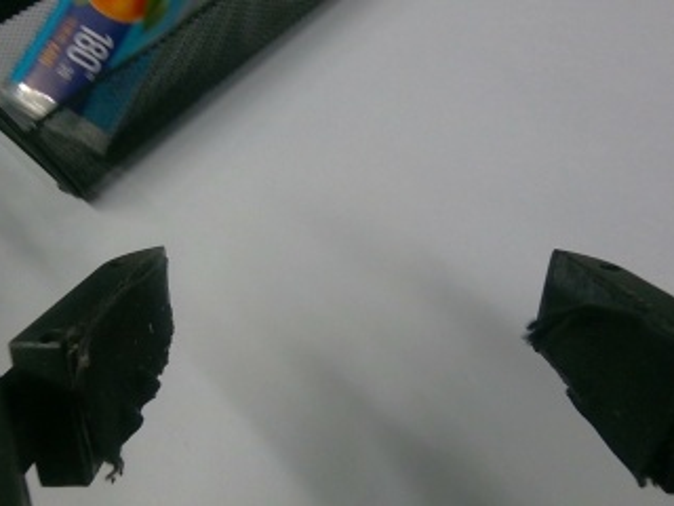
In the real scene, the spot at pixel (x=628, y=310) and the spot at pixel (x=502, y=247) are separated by 143 millimetres, point to point.
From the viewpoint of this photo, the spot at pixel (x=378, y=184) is 244 millimetres away.
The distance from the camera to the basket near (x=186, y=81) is 282 millimetres.
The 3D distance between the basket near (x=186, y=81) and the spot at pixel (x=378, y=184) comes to 142 millimetres.
